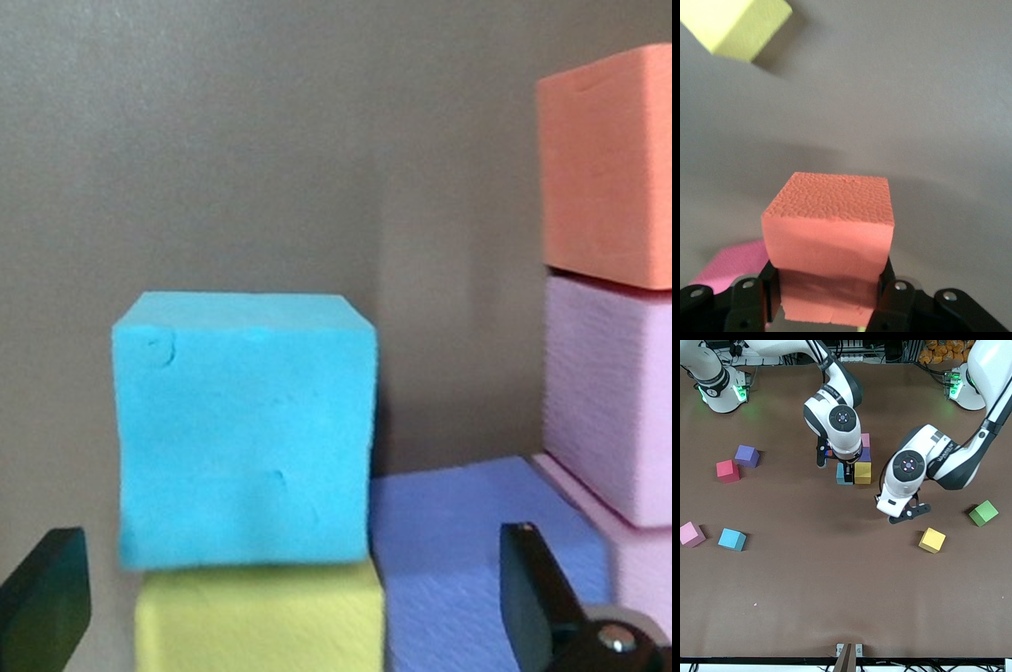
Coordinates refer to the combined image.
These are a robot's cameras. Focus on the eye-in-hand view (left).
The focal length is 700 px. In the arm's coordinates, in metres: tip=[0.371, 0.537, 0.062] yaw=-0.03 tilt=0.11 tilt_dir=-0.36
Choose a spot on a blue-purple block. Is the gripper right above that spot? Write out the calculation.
Blue-purple block: pixel (482, 566)
Going straight down, the gripper lands at: (294, 528)
Gap right in the picture ~ 0.048 m
Gap up in the picture ~ -0.016 m
Picture right, in the arm's axes = (cos(yaw), sin(yaw)) = (cos(-0.03), sin(-0.03)) = (1.000, -0.030)
Picture up, in the arm's axes = (-sin(yaw), cos(yaw)) = (0.030, 1.000)
Move = gap right * picture right + gap up * picture up = 0.048 * (1.000, -0.030) + (-0.016) * (0.030, 1.000) = (0.048, -0.017) m
Goal = tip + move = (0.371, 0.537) + (0.048, -0.017) = (0.419, 0.520) m
Length of the move = sqrt(0.048**2 + (-0.017)**2) = 0.051 m
Lined up (within 0.02 m)? 0.051 >= 0.02, so no
